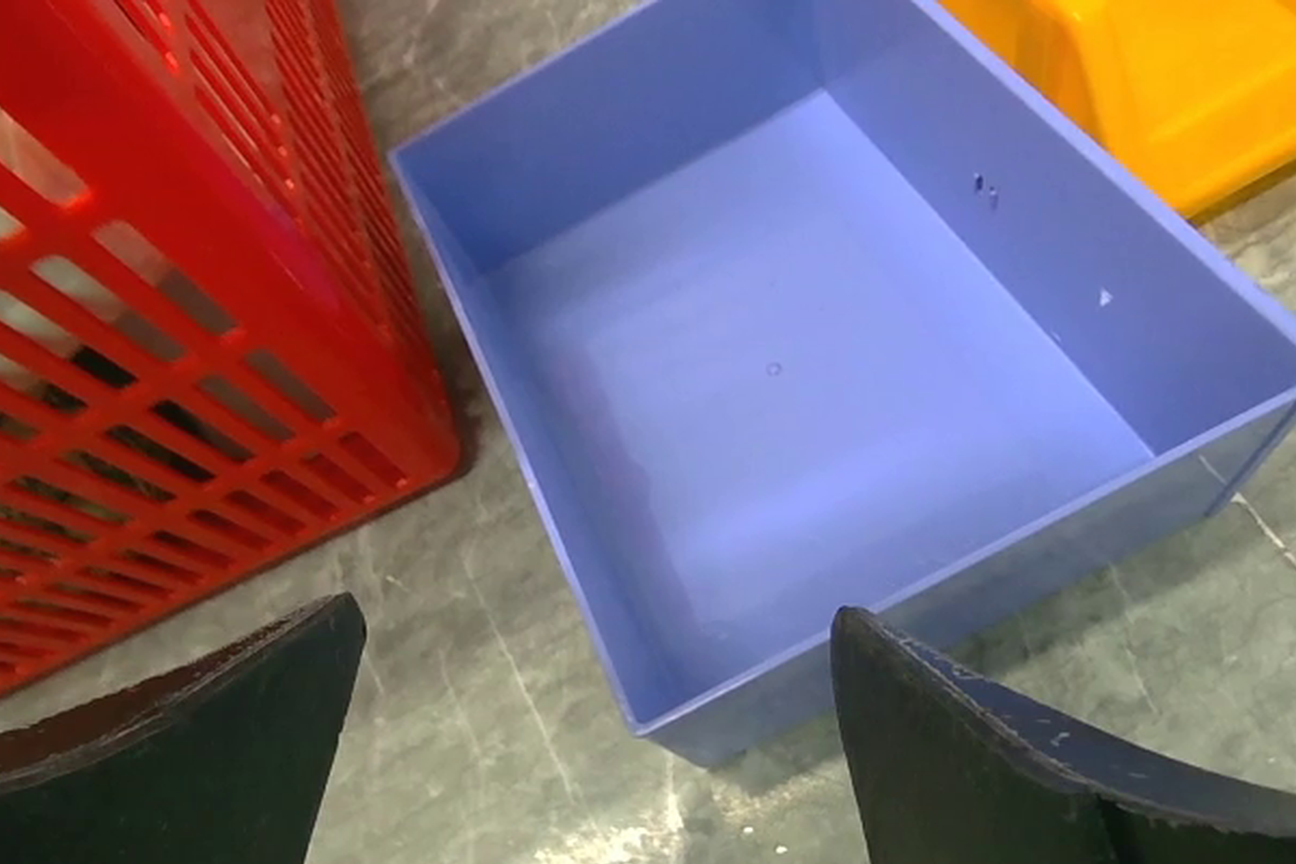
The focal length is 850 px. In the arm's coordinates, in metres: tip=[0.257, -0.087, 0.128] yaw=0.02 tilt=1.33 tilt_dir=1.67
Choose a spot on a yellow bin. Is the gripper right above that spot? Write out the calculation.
Yellow bin: at (1204, 70)
Spot straight below the gripper: (716, 742)
Offset right in the image ≈ 0.178 m
Offset up in the image ≈ 0.220 m
Image right, in the arm's axes = (cos(yaw), sin(yaw)) = (cos(0.02), sin(0.02)) = (1.000, 0.020)
Image up, in the arm's axes = (-sin(yaw), cos(yaw)) = (-0.020, 1.000)
Move = offset right * image right + offset up * image up = 0.178 * (1.000, 0.020) + 0.220 * (-0.020, 1.000) = (0.174, 0.224) m
Target = tip + move = (0.257, -0.087) + (0.174, 0.224) = (0.431, 0.137) m
Distance to move = sqrt(0.174^2 + 0.224^2) = 0.284 m
Lined up (within 0.02 m)? 0.284 >= 0.02, so no
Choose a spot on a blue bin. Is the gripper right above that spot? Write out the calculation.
Blue bin: at (831, 328)
Spot straight below the gripper: (716, 742)
Offset right in the image ≈ 0.045 m
Offset up in the image ≈ 0.139 m
Image right, in the arm's axes = (cos(yaw), sin(yaw)) = (cos(0.02), sin(0.02)) = (1.000, 0.020)
Image up, in the arm's axes = (-sin(yaw), cos(yaw)) = (-0.020, 1.000)
Move = offset right * image right + offset up * image up = 0.045 * (1.000, 0.020) + 0.139 * (-0.020, 1.000) = (0.042, 0.140) m
Target = tip + move = (0.257, -0.087) + (0.042, 0.140) = (0.299, 0.053) m
Distance to move = sqrt(0.042^2 + 0.140^2) = 0.146 m
Lined up (within 0.02 m)? 0.146 >= 0.02, so no
